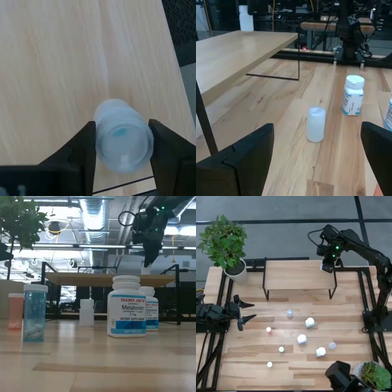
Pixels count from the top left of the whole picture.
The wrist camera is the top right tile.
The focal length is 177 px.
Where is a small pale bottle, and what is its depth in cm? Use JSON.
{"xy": [315, 124], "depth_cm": 31.1}
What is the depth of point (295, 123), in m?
0.38
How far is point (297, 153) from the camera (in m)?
0.31
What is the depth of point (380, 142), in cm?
8.3
